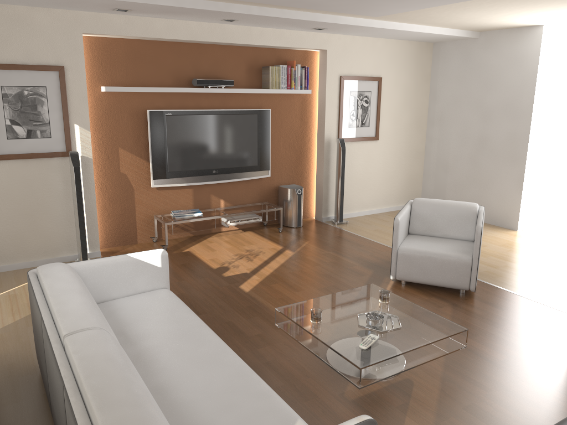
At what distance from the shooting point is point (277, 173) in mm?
6654

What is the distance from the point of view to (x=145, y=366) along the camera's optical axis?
2536 mm

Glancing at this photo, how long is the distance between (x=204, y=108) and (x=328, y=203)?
2.19 metres

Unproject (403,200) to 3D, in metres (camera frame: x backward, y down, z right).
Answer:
(-7.70, -0.20, 1.88)

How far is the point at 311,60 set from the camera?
6575 millimetres

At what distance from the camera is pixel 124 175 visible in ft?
18.3

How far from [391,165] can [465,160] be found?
1.05m

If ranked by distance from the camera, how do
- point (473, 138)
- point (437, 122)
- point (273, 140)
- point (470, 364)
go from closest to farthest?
point (470, 364)
point (273, 140)
point (473, 138)
point (437, 122)

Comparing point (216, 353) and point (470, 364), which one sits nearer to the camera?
point (216, 353)

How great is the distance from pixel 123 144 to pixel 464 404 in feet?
14.2

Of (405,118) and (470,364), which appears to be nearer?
(470,364)

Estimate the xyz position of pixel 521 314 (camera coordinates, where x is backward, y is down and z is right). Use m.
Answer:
(-4.05, 0.84, 1.96)

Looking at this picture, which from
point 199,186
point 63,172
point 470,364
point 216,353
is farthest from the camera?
point 199,186

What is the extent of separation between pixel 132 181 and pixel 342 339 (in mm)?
3562

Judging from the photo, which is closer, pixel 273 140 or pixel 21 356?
pixel 21 356

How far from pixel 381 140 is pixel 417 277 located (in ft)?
10.4

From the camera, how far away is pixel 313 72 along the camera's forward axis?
663 cm

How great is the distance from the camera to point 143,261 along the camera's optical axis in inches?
135

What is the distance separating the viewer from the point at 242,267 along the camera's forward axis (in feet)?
16.6

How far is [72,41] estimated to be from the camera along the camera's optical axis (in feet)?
15.7

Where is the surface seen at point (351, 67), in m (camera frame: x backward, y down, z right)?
(-6.64, -1.96, 0.93)

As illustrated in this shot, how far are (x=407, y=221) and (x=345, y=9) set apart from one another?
6.96 ft

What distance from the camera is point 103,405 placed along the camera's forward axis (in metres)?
1.69
